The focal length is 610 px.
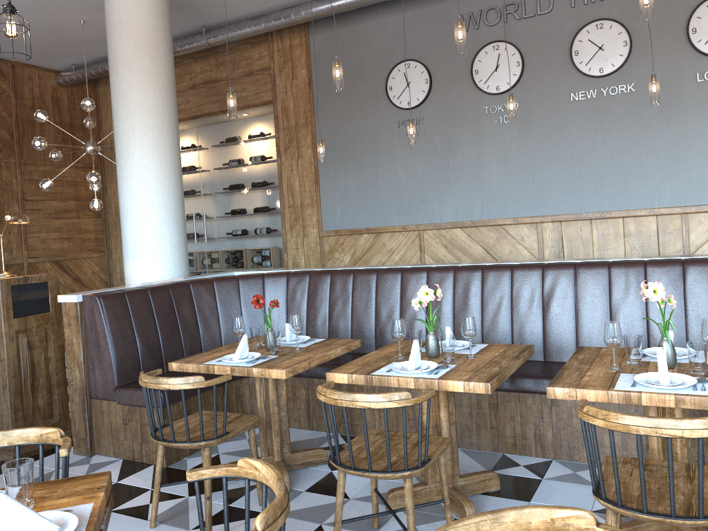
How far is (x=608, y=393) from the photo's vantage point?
8.06ft

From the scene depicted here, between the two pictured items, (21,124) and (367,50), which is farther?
(21,124)

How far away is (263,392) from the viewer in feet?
12.4

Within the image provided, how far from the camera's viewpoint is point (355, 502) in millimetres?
3317

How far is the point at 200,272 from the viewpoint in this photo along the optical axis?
8.70 m

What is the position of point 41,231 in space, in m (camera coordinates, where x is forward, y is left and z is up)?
(8.58, 4.37, 0.10)

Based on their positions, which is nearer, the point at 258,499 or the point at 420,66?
the point at 258,499

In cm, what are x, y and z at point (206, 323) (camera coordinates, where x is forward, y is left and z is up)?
(500, 120, -68)

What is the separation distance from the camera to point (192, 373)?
4.45 metres

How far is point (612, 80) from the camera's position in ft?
19.5

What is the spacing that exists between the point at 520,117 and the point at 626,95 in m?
1.02

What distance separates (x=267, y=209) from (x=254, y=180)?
17.3 inches

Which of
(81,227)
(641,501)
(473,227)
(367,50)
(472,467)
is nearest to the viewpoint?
(641,501)

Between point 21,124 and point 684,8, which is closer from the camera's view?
point 684,8

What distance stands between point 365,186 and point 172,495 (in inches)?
176

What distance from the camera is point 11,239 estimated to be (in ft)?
26.9

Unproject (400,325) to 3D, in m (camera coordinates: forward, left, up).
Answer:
(3.27, -0.25, -0.46)

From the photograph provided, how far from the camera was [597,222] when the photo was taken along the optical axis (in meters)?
6.07

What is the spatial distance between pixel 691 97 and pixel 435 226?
2751mm

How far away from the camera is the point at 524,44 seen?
6.34 m

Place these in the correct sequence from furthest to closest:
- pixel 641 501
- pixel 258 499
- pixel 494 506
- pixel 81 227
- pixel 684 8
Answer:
1. pixel 81 227
2. pixel 684 8
3. pixel 258 499
4. pixel 494 506
5. pixel 641 501

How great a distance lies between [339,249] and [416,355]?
4537mm

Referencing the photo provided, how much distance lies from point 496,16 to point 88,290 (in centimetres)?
687
